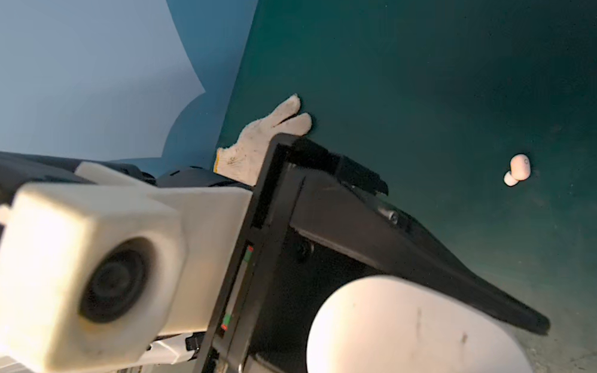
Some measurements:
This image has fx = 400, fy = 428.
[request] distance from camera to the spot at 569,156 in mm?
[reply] About 321 mm
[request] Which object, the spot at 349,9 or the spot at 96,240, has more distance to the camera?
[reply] The spot at 349,9
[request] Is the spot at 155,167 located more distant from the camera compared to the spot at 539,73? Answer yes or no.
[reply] Yes
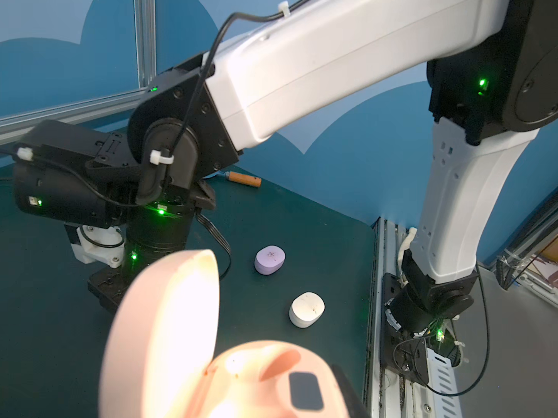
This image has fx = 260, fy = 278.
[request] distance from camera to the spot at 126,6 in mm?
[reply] About 611 mm
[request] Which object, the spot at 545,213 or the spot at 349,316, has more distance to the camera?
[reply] The spot at 545,213
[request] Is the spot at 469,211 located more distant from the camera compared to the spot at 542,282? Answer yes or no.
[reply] No
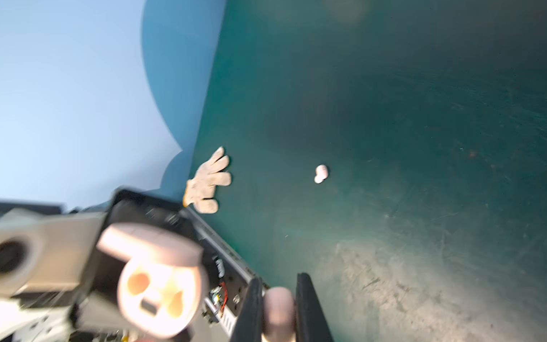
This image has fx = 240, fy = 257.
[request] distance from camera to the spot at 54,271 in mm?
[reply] About 169 mm
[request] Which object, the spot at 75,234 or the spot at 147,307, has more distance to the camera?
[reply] The spot at 75,234
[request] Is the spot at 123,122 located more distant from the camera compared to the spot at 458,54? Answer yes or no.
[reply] Yes
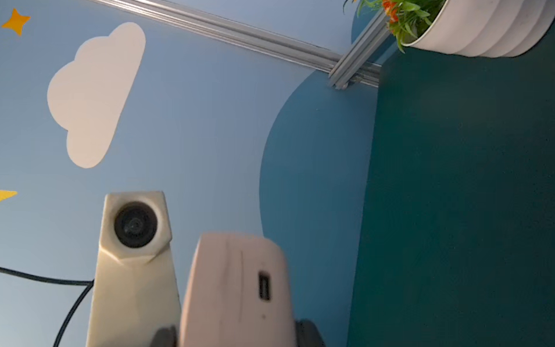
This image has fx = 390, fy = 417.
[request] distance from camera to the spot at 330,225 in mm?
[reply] About 809 mm
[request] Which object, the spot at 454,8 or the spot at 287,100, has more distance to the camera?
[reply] The spot at 287,100
